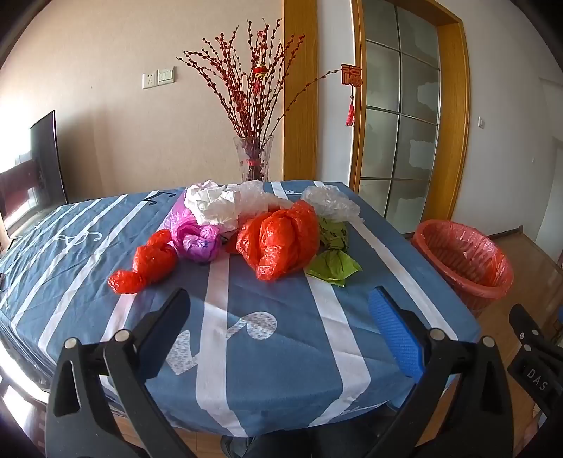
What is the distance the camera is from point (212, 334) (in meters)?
0.20

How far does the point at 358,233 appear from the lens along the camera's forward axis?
393mm

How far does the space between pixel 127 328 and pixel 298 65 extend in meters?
1.08

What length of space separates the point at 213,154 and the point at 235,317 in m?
0.91

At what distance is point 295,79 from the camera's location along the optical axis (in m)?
0.81

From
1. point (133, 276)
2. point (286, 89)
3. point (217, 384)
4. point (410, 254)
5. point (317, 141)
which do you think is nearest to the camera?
point (217, 384)

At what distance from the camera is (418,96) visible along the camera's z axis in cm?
115.3

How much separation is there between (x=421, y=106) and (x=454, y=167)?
535 millimetres

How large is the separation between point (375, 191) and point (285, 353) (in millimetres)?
1562

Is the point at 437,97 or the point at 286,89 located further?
the point at 437,97

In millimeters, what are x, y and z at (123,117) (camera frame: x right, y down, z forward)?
(-791, -569, 768)

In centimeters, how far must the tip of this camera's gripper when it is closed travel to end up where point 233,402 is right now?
12.4

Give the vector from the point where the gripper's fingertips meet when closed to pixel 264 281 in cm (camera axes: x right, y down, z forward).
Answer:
(-2.0, 3.3, 15.0)

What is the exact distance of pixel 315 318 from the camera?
226 millimetres

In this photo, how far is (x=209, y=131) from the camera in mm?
903

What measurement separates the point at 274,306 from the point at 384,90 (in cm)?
155.8

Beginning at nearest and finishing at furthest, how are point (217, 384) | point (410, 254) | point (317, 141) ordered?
point (217, 384) < point (410, 254) < point (317, 141)

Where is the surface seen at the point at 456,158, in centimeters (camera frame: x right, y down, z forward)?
(134.1, -54.3, 115.9)

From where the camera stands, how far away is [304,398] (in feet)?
0.49

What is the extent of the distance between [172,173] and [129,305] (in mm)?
910

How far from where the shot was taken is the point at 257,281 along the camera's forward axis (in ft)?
0.92

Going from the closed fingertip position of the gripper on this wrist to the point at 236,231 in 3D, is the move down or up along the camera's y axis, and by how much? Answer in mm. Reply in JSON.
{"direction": "up", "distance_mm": 34}

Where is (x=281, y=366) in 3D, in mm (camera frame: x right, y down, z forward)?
(2, 128, 174)

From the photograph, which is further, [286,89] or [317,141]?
[317,141]

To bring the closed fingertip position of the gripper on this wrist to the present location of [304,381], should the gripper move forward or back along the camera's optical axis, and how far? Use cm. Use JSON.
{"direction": "forward", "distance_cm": 3.0}

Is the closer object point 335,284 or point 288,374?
point 288,374

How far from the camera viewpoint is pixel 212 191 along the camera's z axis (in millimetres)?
304
